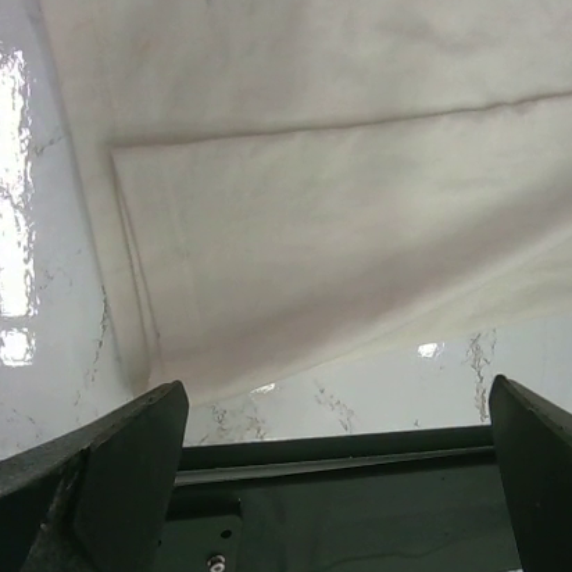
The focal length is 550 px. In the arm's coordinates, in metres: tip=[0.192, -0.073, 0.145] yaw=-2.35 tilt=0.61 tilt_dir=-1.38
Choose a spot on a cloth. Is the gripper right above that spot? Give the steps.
Cloth: pixel (226, 307)
Where the gripper would land: (234, 262)
Gap right in the picture ≈ -0.007 m
Gap up in the picture ≈ -0.023 m
Picture right, in the arm's axes = (cos(yaw), sin(yaw)) = (cos(-2.35), sin(-2.35)) = (-0.703, -0.711)
Picture up, in the arm's axes = (-sin(yaw), cos(yaw)) = (0.711, -0.703)
Move = gap right × picture right + gap up × picture up = -0.007 × (-0.703, -0.711) + (-0.023) × (0.711, -0.703) = (-0.011, 0.021) m
New position = tip + move = (0.192, -0.073) + (-0.011, 0.021) = (0.181, -0.052) m
Length of the move = √((-0.011)² + 0.021²) = 0.024 m
Lined up (within 0.02 m)? 0.024 ≥ 0.02, so no
